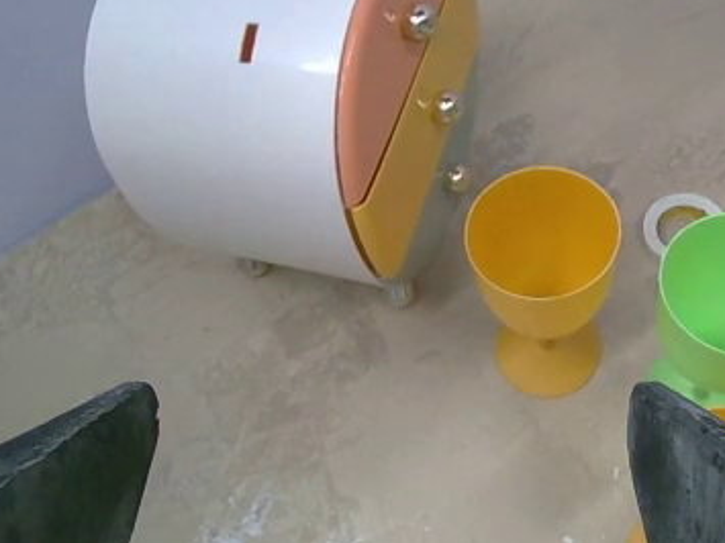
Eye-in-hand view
What distance is the spot at pixel (313,154) from the camera at (inches)? Just the number.
16.9

Which is nearer to the camera, would you say: the spot at pixel (158,468) or the spot at pixel (325,50)?
spot at pixel (325,50)

Relative to the camera, is the spot at pixel (464,525) farther off than the spot at pixel (190,384)?
No

Can you measure the spot at pixel (190,384) to the spot at pixel (464,525) (inches)? Just the number.
9.2

What's the distance from my viewpoint to the spot at pixel (448,511) (inches)? Just the number.
20.6

From the camera, how far is the spot at pixel (148,525) (inches)? Just the number.
22.4

